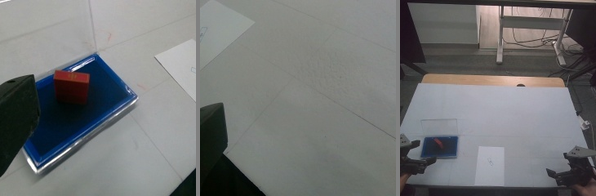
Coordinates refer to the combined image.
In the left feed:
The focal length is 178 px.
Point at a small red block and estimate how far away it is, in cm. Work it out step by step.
Position in the image: (72, 86)
Endpoints: (55, 85), (88, 89)
Size in pixels = √((88 - 55)² + (89 - 85)²) = 33 px
True size ≈ 3.2 cm
Distance from the camera = focal length × true size / size in pixels = 178 × 3.2 / 33 = 17.3 cm
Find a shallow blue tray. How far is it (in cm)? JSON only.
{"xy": [104, 107], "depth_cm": 20.3}
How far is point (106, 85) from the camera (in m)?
0.22
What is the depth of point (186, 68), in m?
0.28
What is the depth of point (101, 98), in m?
0.21
